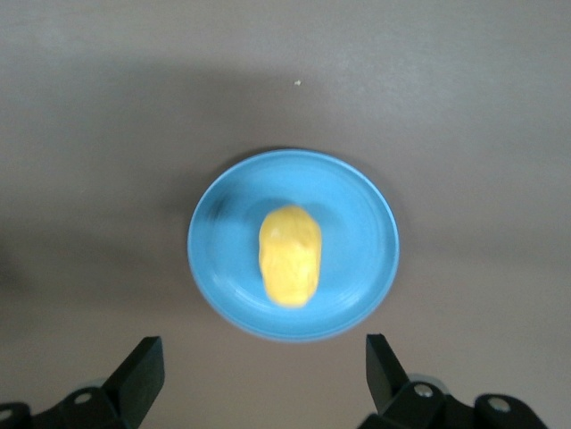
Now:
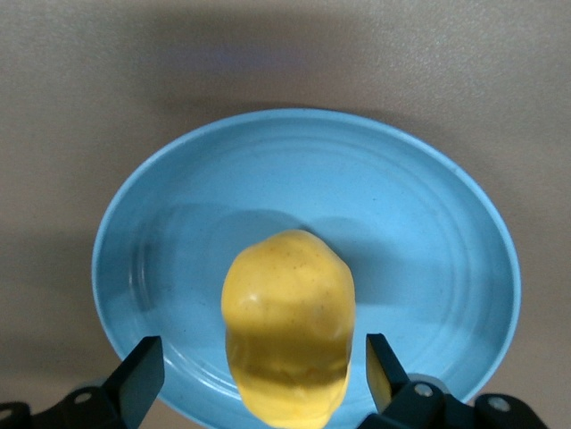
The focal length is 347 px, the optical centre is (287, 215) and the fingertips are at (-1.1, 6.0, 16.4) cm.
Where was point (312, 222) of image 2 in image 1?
[301, 204]
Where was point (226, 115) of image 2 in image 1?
[262, 151]
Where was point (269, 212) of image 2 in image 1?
[281, 199]
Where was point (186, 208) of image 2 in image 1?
[239, 195]
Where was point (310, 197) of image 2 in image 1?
[301, 192]
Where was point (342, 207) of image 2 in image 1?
[316, 197]
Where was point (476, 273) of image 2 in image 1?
[381, 232]
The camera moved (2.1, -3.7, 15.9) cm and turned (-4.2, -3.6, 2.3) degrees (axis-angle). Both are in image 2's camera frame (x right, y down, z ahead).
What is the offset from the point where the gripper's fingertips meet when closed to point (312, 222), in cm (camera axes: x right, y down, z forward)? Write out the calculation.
Match in image 1: (301, 204)
Lens distortion: small
With the camera's turn undone = (301, 204) rotated by (4.2, 3.6, -2.3) degrees = (322, 177)
Disparity in y = 177 - 222 = -45 px
Pixels from centre = 177 - 215 = -38 px
Depth = (focal length * move down - pixels from centre * move ahead) / disparity = (347 * (-3.7) - (-38) * 15.9) / (-45) = (-1283.9 - (-604.2)) / (-45) = -679.7 / (-45) = 15.1 cm
Right of the camera = (x - centre x) * depth / focal length = (312 - 287) * 15.1 / 347 = 1.1 cm
Down from the camera = (y - centre y) * depth / focal length = (222 - 215) * 15.1 / 347 = 0.3 cm
From the fingertips = (right, down, depth) - fingertips = (1.1, 0.3, 15.1) - (-1.1, 6.0, 16.4) = (2.2, -5.7, -1.3) cm
Between the fingers? no
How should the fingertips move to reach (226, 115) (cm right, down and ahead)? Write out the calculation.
Match in image 1: (262, 151)
Lens distortion: small
With the camera's turn undone = (262, 151) rotated by (4.2, 3.6, -2.3) degrees = (281, 125)
Disparity in x = 281 - 226 = 55 px
Pixels from centre = 281 - 287 = -6 px
Depth = (focal length * move right - pixels from centre * move ahead) / disparity = (347 * 2.1 - (-6) * 15.9) / 55 = (728.7 - (-95.4)) / 55 = 824.1 / 55 = 15.0 cm
Right of the camera = (x - centre x) * depth / focal length = (226 - 287) * 15.0 / 347 = -2.6 cm
Down from the camera = (y - centre y) * depth / focal length = (115 - 215) * 15.0 / 347 = -4.3 cm
From the fingertips = (right, down, depth) - fingertips = (-2.6, -4.3, 15.0) - (-1.1, 6.0, 16.4) = (-1.5, -10.3, -1.4) cm
Between the fingers? no
